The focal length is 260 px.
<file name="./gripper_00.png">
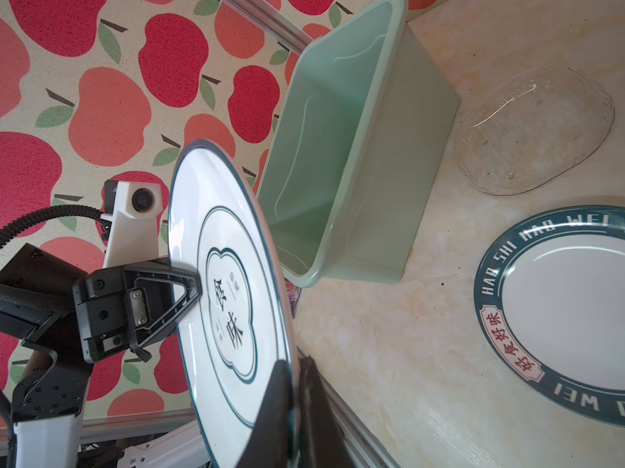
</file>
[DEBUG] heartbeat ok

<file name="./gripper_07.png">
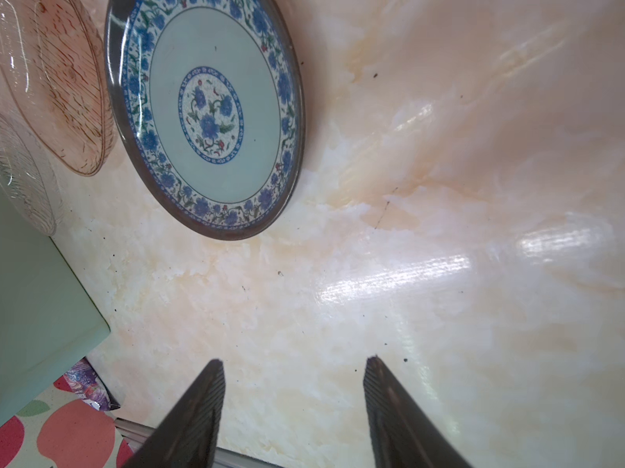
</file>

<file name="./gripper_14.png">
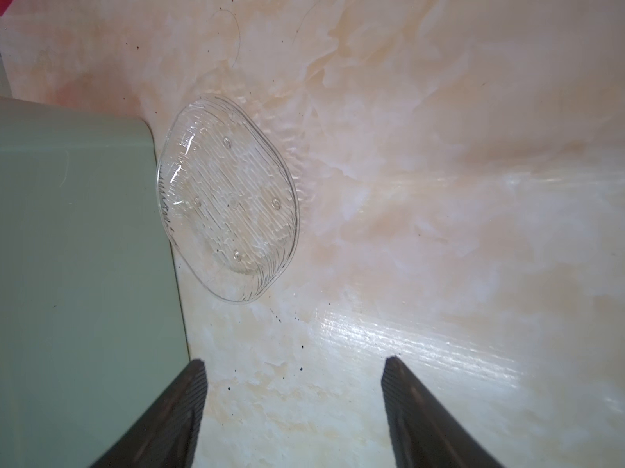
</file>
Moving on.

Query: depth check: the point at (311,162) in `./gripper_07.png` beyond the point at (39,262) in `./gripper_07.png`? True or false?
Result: false
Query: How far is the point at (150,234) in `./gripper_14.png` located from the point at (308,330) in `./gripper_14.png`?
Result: 18.1 centimeters
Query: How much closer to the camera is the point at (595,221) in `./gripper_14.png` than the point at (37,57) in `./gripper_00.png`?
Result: 30.9 centimeters
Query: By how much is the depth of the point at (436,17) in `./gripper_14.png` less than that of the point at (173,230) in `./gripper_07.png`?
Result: 10.1 centimeters
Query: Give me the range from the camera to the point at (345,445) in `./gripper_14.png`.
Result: 22.9 centimeters
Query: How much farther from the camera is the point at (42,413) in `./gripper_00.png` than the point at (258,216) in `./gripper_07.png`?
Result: 8.8 centimeters
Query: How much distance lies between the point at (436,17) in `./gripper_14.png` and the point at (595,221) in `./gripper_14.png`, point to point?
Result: 11.3 centimeters
